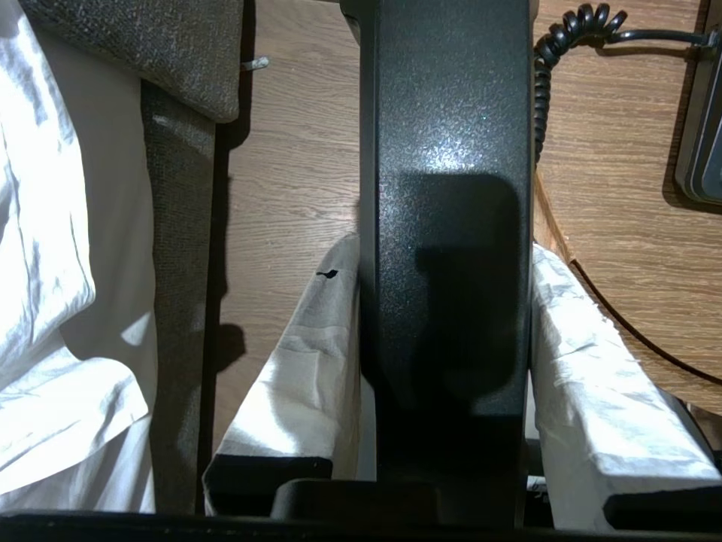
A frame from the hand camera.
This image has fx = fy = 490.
Of the spot at [1, 79] and the handset seen at [442, 150], the shallower in depth is the handset seen at [442, 150].
When the spot at [189, 342] and the spot at [523, 330] are compared by distance to the camera, the closer is the spot at [523, 330].
Depth-wise, the spot at [365, 320] exceeds the spot at [326, 394] by 2.4cm.
Measured from the camera, the spot at [695, 200] is 28.2cm away.
From the viewpoint of this photo, the spot at [99, 467] is 46.5cm away.
The straight-line distance between the handset seen at [442, 150] and the spot at [326, 394] is 4.7cm.
Measured in 3D, the distance from the spot at [1, 79] to the spot at [189, 342] is 47.4cm.
